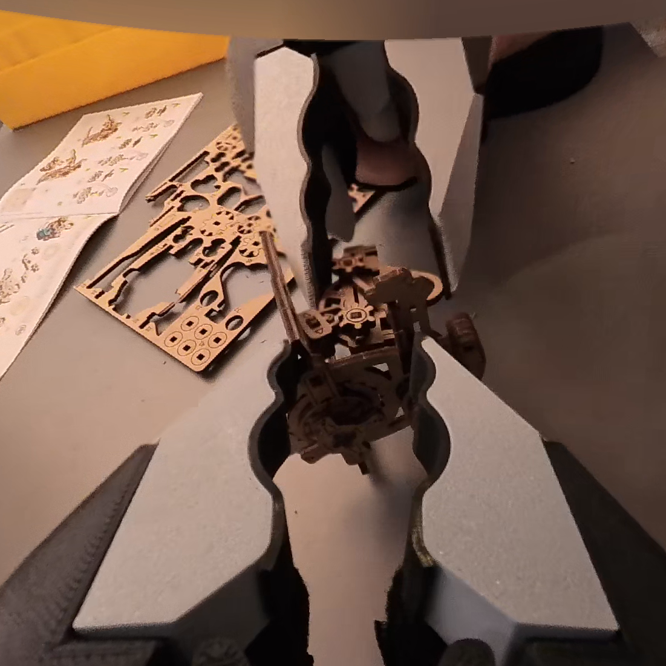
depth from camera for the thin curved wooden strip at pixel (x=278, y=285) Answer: About 15 centimeters.
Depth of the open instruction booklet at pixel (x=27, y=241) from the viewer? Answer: About 37 centimeters.
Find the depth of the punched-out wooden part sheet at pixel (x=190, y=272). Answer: About 30 centimeters.
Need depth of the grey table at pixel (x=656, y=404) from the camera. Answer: About 17 centimeters.
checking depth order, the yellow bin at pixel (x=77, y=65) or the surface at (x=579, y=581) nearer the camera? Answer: The surface at (x=579, y=581).
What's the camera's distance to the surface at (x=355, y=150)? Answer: About 22 centimeters.
